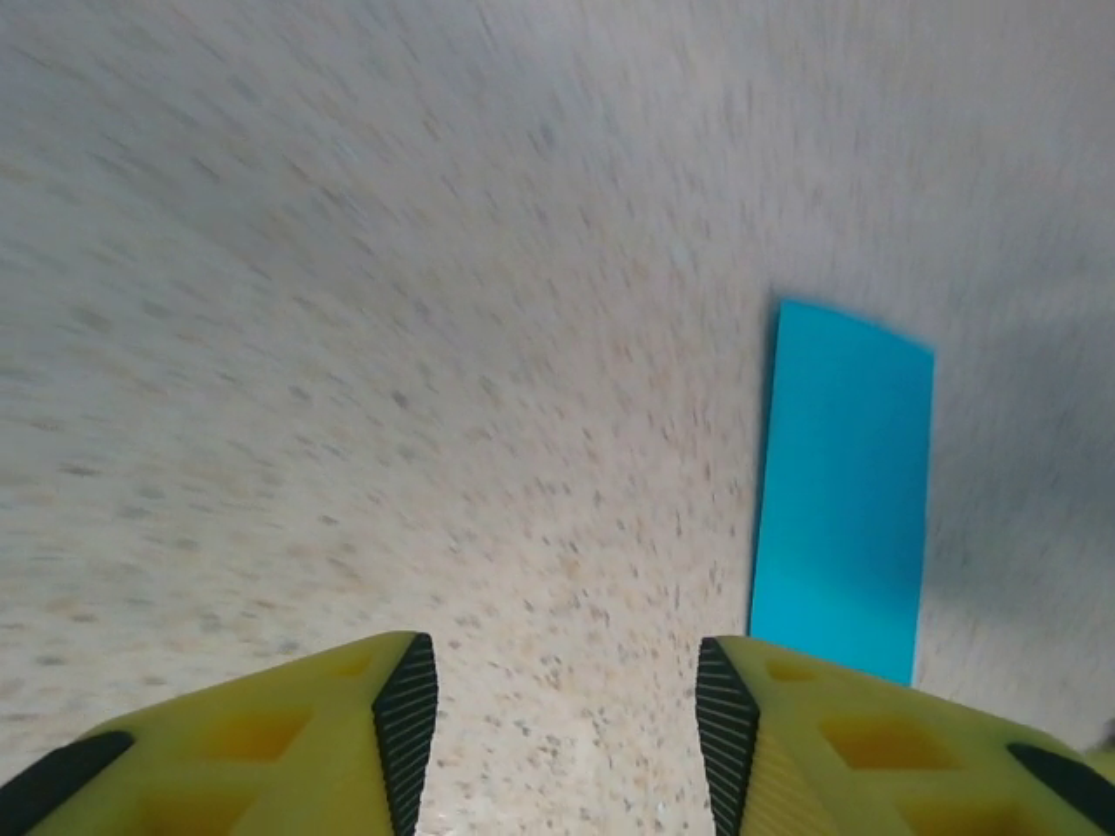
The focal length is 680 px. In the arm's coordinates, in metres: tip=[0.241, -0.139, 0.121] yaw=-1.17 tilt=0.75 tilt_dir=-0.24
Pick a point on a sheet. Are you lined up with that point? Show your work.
Sheet: pixel (842, 486)
Going straight down, the gripper lands at: (375, 573)
Offset right in the picture ≈ 0.190 m
Offset up in the picture ≈ 0.026 m
Picture right, in the arm's axes = (cos(yaw), sin(yaw)) = (cos(-1.17), sin(-1.17)) = (0.390, -0.921)
Picture up, in the arm's axes = (-sin(yaw), cos(yaw)) = (0.921, 0.390)
Move = offset right × picture right + offset up × picture up = 0.190 × (0.390, -0.921) + 0.026 × (0.921, 0.390) = (0.098, -0.165) m
Target = tip + move = (0.241, -0.139) + (0.098, -0.165) = (0.339, -0.304) m
Length of the move = √(0.098² + (-0.165)²) = 0.192 m
Lined up (within 0.02 m)? 0.192 ≥ 0.02, so no
